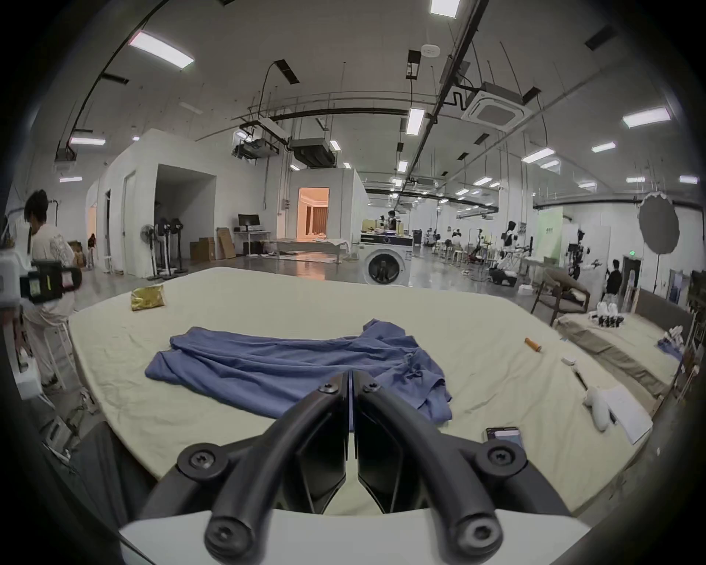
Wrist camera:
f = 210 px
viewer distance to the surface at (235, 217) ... 5.555 metres
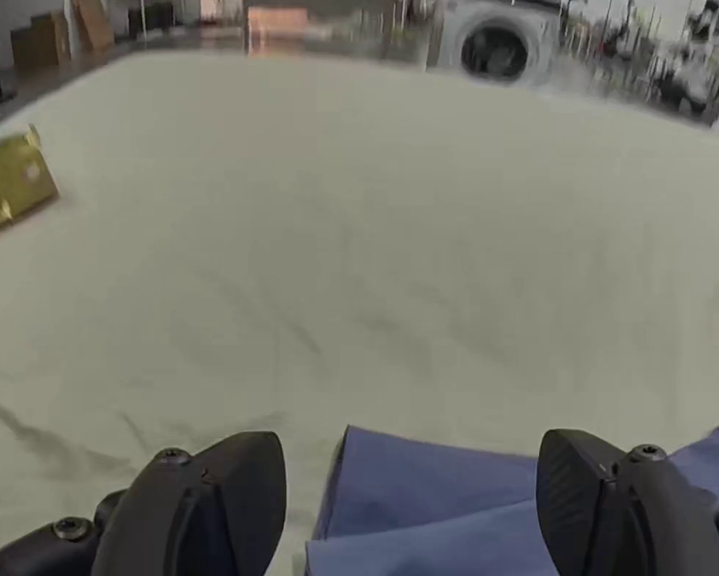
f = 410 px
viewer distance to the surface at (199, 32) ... 4.600 metres
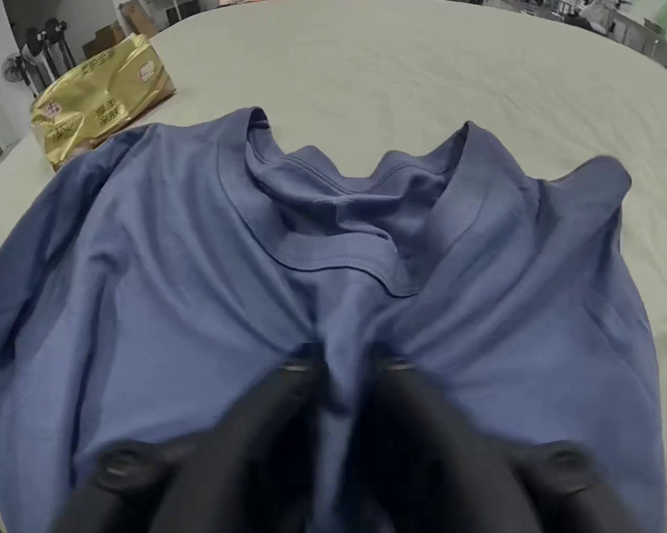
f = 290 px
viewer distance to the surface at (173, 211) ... 0.171 metres
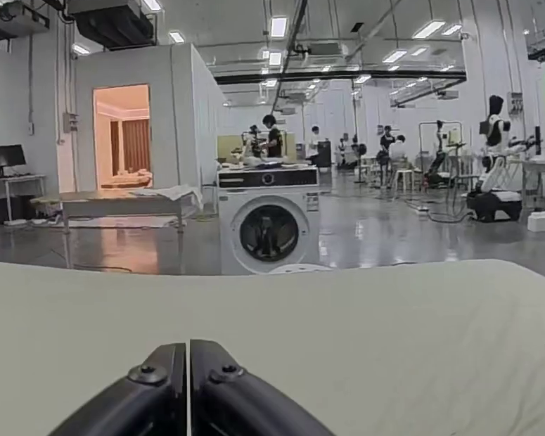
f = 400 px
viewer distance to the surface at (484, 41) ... 6.371 metres
